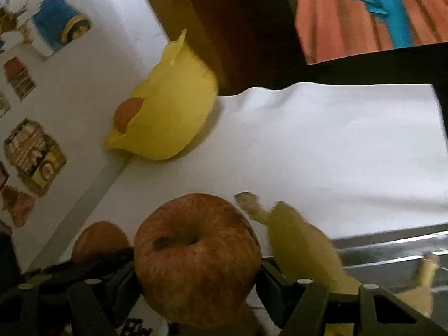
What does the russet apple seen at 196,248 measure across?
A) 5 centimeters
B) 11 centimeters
A
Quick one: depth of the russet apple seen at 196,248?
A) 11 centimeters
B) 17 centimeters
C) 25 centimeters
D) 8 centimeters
A
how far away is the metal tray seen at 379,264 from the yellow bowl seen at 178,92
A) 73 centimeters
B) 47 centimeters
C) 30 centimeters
C
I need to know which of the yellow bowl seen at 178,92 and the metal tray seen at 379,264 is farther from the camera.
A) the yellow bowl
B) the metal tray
A
